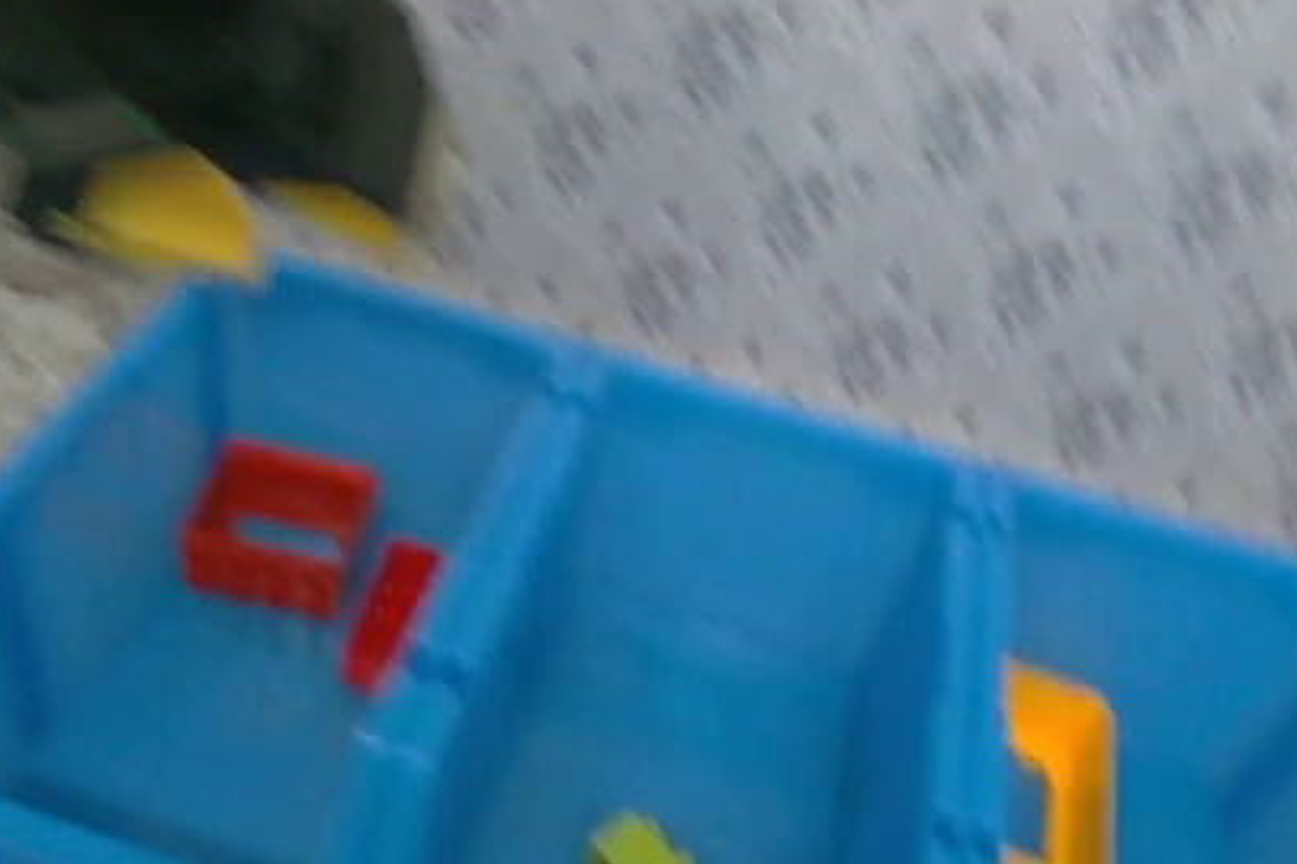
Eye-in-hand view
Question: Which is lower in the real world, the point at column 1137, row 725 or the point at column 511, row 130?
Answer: The point at column 1137, row 725.

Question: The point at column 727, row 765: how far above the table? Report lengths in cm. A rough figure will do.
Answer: 0 cm.

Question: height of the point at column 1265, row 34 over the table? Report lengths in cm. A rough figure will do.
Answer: 23 cm.

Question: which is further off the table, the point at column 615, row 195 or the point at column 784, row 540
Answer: The point at column 615, row 195.

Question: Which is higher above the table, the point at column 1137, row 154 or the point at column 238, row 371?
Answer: The point at column 1137, row 154.

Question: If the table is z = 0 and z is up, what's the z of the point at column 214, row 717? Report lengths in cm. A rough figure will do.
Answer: 0 cm.

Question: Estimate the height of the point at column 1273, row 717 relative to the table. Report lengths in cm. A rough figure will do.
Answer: 5 cm.

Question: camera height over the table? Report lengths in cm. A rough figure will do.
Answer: 39 cm.

